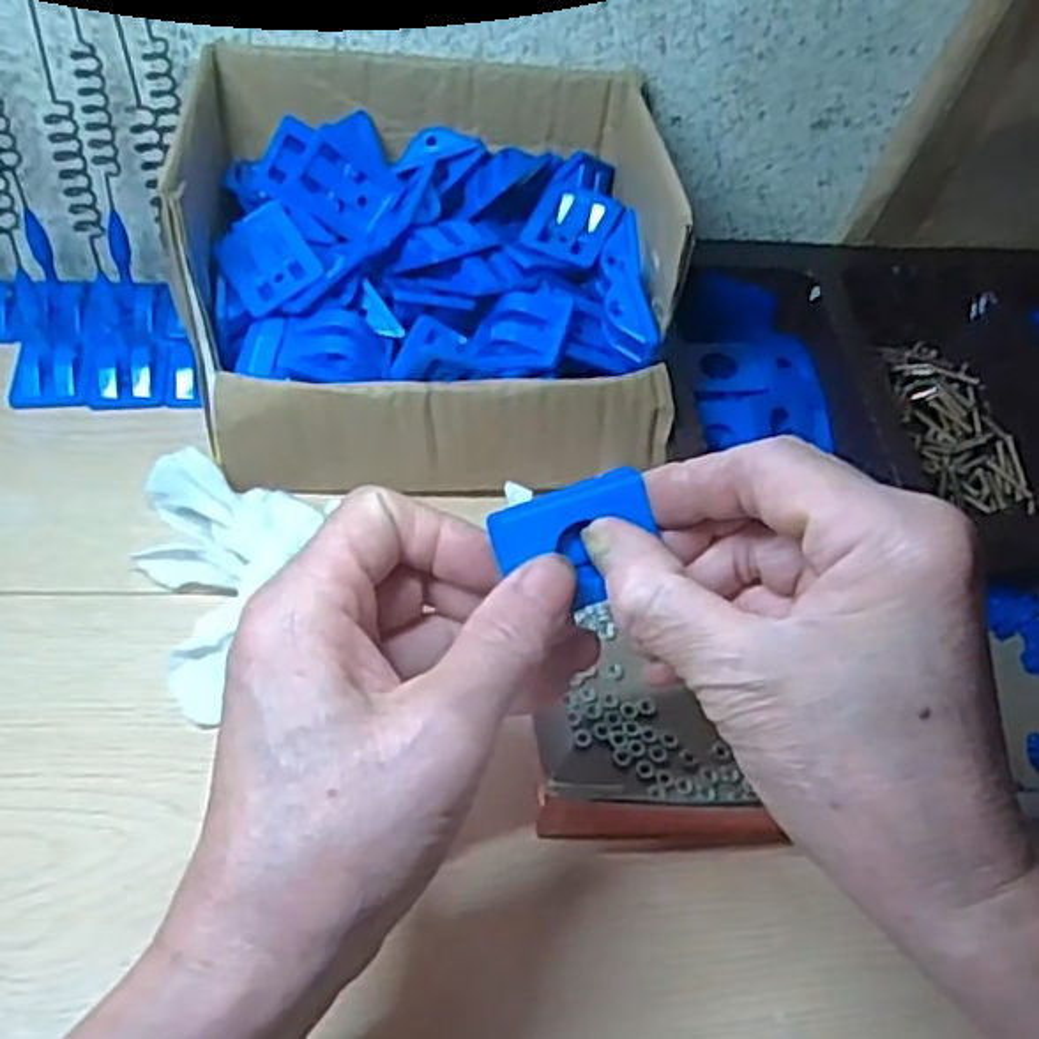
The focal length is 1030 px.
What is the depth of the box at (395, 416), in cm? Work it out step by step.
Edge pixels: (162, 236), (693, 236)
Real span ≈ 23.5 cm
Span in pixels = 693 - 162 = 531 px
Depth = focal length × real span / span in pixels = 1030 × 23.5 / 531 = 45.6 cm
